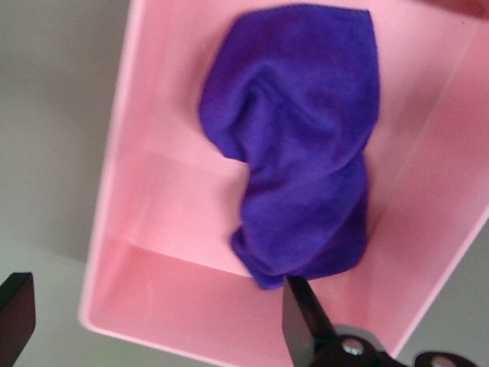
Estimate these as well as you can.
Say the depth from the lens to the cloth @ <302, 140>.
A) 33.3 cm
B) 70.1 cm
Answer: A
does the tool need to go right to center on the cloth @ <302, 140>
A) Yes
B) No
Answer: A
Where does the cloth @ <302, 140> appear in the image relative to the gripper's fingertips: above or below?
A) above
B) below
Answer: A
